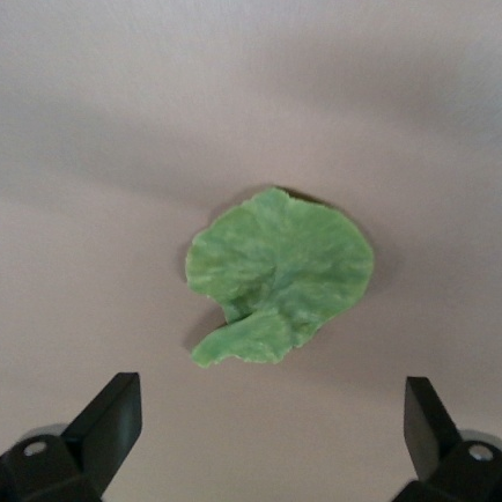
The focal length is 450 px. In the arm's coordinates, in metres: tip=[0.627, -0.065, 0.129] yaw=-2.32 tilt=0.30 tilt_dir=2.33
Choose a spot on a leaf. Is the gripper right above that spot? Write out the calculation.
Leaf: at (283, 261)
Spot straight below the gripper: (289, 250)
Error right in the image ≈ -0.004 m
Error up in the image ≈ -0.009 m
Image right, in the arm's axes = (cos(yaw), sin(yaw)) = (cos(-2.32), sin(-2.32)) = (-0.681, -0.732)
Image up, in the arm's axes = (-sin(yaw), cos(yaw)) = (0.732, -0.681)
Move = error right * image right + error up * image up = -0.004 * (-0.681, -0.732) + (-0.009) * (0.732, -0.681) = (-0.004, 0.009) m
Goal = tip + move = (0.627, -0.065) + (-0.004, 0.009) = (0.623, -0.056) m
Length of the move = sqrt((-0.004)^2 + 0.009^2) = 0.010 m
Lined up (within 0.02 m)? 0.010 < 0.02, so yes
